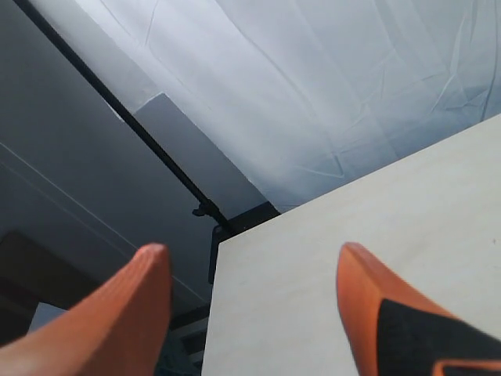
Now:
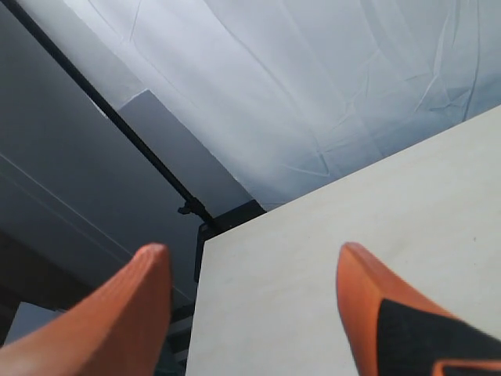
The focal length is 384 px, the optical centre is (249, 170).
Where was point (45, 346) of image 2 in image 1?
on the gripper
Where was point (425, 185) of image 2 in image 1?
[442, 186]
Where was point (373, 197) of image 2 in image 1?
[388, 199]
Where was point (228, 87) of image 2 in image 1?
[241, 89]
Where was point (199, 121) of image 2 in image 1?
[213, 123]
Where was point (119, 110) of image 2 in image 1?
[135, 114]
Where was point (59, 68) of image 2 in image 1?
[77, 73]
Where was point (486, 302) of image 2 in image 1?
out of view
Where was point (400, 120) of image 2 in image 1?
[416, 120]
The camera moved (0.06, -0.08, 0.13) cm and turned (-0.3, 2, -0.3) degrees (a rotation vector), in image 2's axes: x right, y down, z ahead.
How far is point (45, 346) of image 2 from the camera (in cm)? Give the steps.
Match in image 1: it moves with the camera, so can't triangulate
Depth by eye ≈ 6.6 cm
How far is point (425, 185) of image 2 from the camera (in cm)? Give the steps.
Match in image 1: (442, 186)
Lens distortion: small
With the camera's turn undone = (442, 186) rotated by (0.3, -2, 0.3) degrees = (425, 185)
Disparity in x = 425 - 425 = 0 px, too small to triangulate
Depth by eye ≈ 64.1 cm
